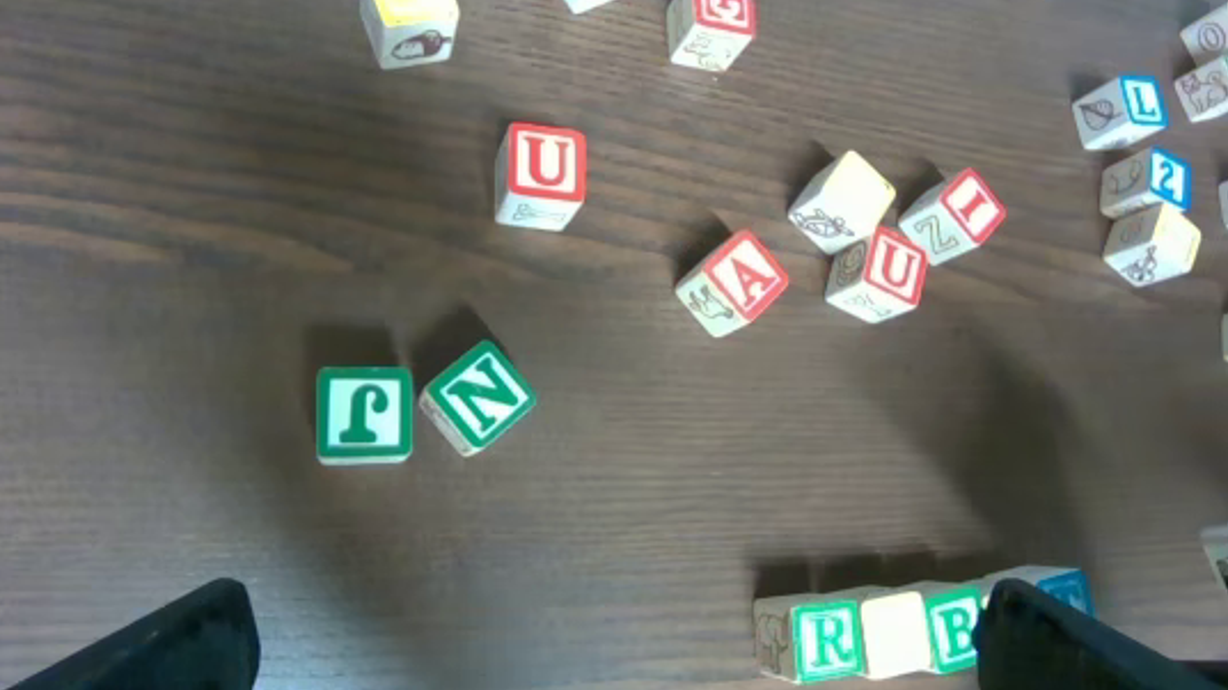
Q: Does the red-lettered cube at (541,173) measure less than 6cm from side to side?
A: yes
